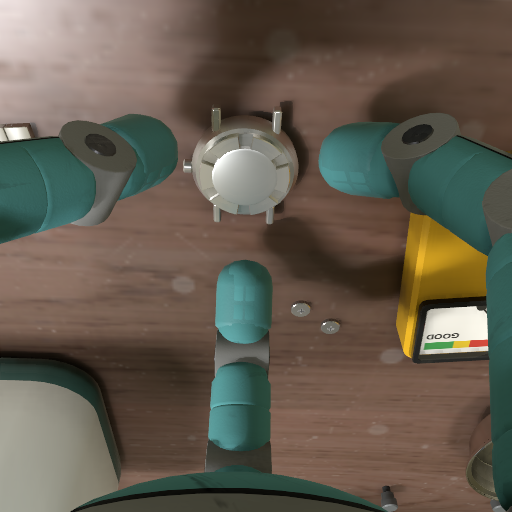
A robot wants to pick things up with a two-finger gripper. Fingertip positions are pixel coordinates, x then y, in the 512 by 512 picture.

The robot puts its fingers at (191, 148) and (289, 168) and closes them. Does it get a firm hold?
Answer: No

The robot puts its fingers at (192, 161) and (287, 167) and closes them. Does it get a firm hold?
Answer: No

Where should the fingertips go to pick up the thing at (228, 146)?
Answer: [[153, 158], [325, 171]]

